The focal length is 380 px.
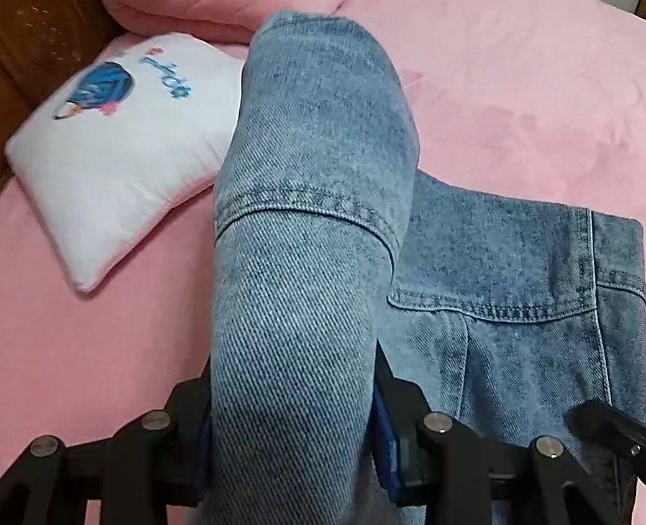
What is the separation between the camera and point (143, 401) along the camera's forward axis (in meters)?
0.36

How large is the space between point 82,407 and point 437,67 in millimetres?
808

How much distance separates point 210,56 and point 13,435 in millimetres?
589

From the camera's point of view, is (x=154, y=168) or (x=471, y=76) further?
(x=471, y=76)

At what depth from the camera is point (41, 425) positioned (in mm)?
320

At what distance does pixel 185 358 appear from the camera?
0.38 meters

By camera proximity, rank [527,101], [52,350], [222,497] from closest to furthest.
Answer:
1. [222,497]
2. [52,350]
3. [527,101]

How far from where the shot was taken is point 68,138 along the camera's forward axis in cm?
42.4

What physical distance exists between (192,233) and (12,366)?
0.30 metres

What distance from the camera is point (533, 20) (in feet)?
2.61

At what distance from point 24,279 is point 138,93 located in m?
0.31

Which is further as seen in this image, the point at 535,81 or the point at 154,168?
the point at 535,81

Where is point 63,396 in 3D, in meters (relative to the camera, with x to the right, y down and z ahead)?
(-0.294, 0.158, 0.345)

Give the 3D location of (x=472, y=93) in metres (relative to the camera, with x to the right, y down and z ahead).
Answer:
(0.280, -0.306, 0.615)

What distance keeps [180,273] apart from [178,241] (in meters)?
0.04

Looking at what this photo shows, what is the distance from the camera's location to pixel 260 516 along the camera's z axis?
0.08 metres

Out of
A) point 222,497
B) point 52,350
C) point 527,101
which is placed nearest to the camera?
point 222,497

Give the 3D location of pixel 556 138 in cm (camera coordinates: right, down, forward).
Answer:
(41.0, -20.9, 55.0)

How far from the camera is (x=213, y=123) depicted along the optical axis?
450mm

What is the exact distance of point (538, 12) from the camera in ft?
2.71

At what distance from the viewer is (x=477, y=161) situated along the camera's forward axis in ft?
1.73

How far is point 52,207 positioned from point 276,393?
0.48 meters

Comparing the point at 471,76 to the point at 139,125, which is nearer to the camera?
the point at 139,125
